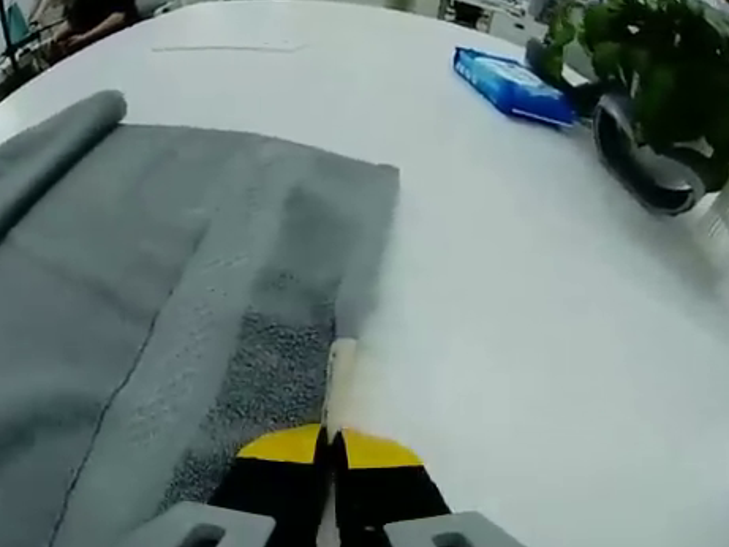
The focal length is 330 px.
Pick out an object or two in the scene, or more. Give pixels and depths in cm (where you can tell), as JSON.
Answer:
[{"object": "potted green plant", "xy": [664, 57]}, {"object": "blue box", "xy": [511, 84], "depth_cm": 31.2}]

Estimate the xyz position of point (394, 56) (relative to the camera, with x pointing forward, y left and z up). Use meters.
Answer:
(0.408, -0.053, 0.312)

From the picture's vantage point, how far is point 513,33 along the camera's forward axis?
181.6cm

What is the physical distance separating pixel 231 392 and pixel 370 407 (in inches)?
2.15

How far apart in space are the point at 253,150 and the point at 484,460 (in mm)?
215

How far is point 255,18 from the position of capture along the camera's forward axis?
1.808ft

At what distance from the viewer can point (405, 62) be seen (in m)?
0.39

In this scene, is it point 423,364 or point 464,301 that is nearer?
point 423,364

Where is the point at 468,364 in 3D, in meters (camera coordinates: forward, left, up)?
(0.144, -0.048, -0.041)

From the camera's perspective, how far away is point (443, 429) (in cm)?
12.5

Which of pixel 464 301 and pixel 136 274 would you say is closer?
pixel 136 274

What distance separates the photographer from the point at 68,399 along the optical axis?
3.47 inches

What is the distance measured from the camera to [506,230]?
0.666 ft

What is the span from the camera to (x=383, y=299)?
0.517 ft

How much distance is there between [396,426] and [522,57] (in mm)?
831

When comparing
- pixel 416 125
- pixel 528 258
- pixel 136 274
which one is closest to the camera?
pixel 136 274

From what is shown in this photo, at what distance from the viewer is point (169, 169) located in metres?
0.18

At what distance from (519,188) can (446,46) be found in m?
0.45
